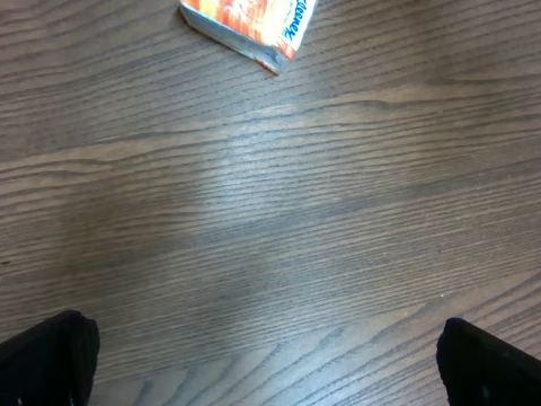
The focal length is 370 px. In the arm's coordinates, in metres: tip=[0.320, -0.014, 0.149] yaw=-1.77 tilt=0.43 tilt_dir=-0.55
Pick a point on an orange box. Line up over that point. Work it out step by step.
Orange box: pixel (258, 26)
Spot straight below the gripper: (226, 242)
Gap right in the image ≈ 0.016 m
Gap up in the image ≈ 0.133 m
Image right, in the arm's axes = (cos(yaw), sin(yaw)) = (cos(-1.77), sin(-1.77)) = (-0.198, -0.980)
Image up, in the arm's axes = (-sin(yaw), cos(yaw)) = (0.980, -0.198)
Move = gap right × image right + gap up × image up = 0.016 × (-0.198, -0.980) + 0.133 × (0.980, -0.198) = (0.127, -0.042) m
Goal = tip + move = (0.320, -0.014) + (0.127, -0.042) = (0.447, -0.056) m
Length of the move = √(0.127² + (-0.042)²) = 0.134 m
Lined up before moving (within 0.02 m)? 0.134 ≥ 0.02, so no
